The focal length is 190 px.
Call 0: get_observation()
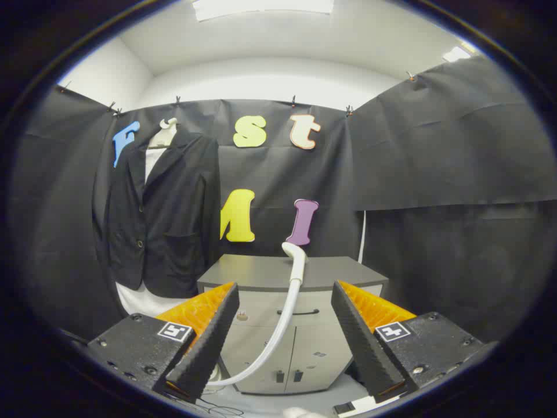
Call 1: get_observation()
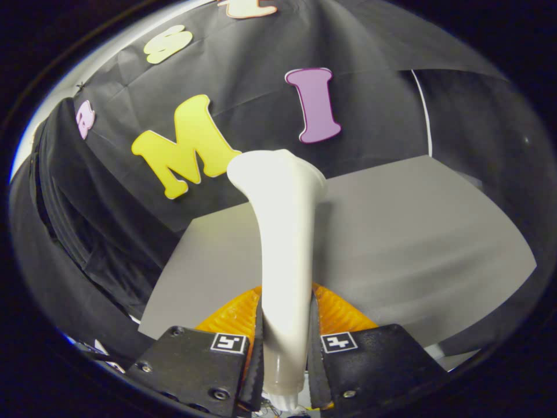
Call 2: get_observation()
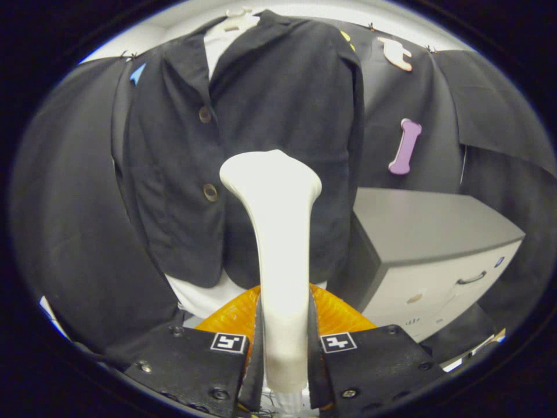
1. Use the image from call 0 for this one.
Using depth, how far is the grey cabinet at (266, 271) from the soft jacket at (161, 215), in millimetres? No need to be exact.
approximately 397 millimeters
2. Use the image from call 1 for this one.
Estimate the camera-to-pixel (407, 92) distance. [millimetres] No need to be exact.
approximately 369 millimeters
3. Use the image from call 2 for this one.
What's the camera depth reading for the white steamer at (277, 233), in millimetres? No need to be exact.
approximately 121 millimeters
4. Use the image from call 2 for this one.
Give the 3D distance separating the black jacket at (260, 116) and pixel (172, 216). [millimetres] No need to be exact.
approximately 202 millimeters
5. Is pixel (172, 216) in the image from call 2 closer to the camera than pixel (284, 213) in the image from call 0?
yes
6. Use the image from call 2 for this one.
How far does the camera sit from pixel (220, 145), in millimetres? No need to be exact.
approximately 213 millimeters
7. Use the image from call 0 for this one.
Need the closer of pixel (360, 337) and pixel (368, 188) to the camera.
pixel (360, 337)
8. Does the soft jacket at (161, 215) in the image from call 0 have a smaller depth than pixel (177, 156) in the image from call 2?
no
